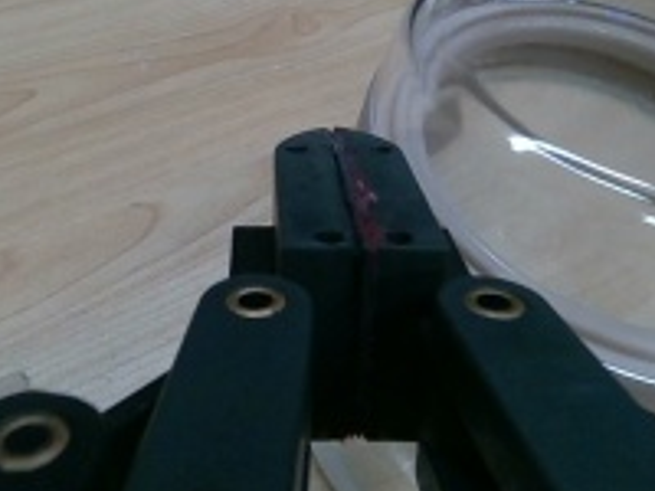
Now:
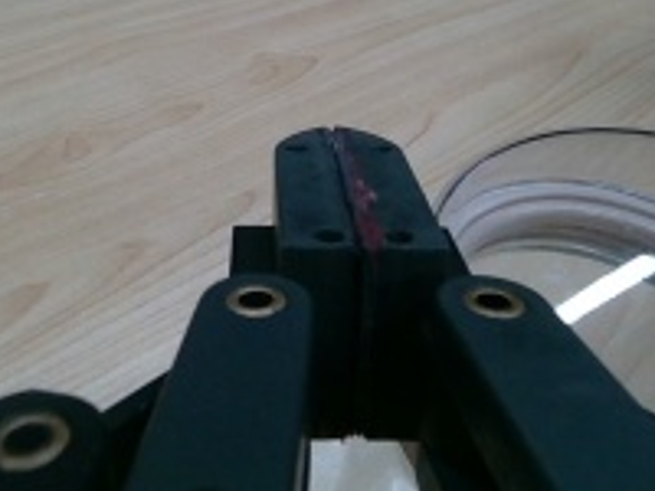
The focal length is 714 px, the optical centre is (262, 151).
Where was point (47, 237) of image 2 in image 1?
[294, 107]
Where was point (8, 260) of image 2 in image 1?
[260, 126]
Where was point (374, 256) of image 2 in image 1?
on the gripper
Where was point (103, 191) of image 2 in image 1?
[340, 67]
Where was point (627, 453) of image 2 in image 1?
on the gripper
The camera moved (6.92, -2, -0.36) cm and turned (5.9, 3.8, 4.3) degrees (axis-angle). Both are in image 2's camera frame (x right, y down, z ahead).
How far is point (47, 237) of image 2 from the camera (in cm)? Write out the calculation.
Match in image 1: (294, 107)
Lens distortion: small
Corrected for the turn = (294, 107) rotated by (-5.9, -3.8, -4.3) degrees = (246, 180)
Parallax in x = 246 − 47 = 199 px
Pixels from centre = 246 − 262 = -16 px
Depth = (focal length × move right − pixels from centre × move ahead) / parallax = (714 × 6.92 − (-16) × (-0.36)) / 199 = (4940.88 − 5.76) / 199 = 4935.12 / 199 = 24.8 cm
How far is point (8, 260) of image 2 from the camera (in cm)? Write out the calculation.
Match in image 1: (260, 126)
Lens distortion: small
Corrected for the turn = (260, 126) rotated by (-5.9, -3.8, -4.3) degrees = (213, 202)
Parallax in x = 213 − 8 = 205 px
Pixels from centre = 213 − 262 = -49 px
Depth = (focal length × move right − pixels from centre × move ahead) / parallax = (714 × 6.92 − (-49) × (-0.36)) / 205 = (4940.88 − 17.64) / 205 = 4923.24 / 205 = 24.0 cm
